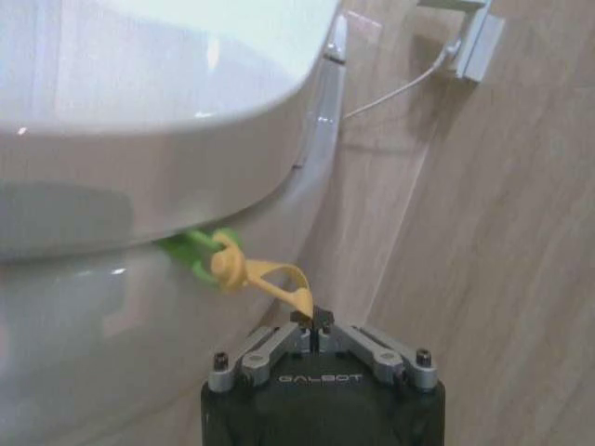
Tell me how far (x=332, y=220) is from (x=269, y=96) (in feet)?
1.92

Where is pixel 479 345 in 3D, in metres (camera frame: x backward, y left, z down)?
(-0.392, -0.235, 0.121)

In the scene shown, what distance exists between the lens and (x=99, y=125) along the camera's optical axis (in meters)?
0.12

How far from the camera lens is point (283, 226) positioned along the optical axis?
12.66 inches

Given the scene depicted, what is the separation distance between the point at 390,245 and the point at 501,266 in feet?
1.25

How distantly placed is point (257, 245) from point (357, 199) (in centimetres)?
53.2

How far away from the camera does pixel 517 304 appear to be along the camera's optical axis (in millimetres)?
348

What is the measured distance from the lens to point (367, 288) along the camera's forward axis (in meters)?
0.80

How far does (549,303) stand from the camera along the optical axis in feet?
1.01

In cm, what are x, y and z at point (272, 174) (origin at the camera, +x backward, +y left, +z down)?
(-23.2, 2.2, -2.9)

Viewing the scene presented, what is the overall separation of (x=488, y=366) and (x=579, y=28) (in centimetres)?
32.9

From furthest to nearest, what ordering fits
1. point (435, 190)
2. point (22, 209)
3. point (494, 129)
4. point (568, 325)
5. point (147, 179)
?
point (435, 190)
point (494, 129)
point (568, 325)
point (147, 179)
point (22, 209)

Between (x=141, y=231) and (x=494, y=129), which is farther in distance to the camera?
(x=494, y=129)

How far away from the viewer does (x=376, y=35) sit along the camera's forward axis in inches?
25.71

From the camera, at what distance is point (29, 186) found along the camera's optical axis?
11.2 cm

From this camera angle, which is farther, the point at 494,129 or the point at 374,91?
the point at 374,91

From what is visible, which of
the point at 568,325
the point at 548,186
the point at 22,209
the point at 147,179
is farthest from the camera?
the point at 548,186

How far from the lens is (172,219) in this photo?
160mm

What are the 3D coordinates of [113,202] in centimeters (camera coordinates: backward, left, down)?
(-13.4, 8.5, -0.7)

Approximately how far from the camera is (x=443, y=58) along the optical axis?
608 mm

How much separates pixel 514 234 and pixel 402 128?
0.38 m

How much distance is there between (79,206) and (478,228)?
1.623ft

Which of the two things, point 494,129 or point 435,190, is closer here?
point 494,129
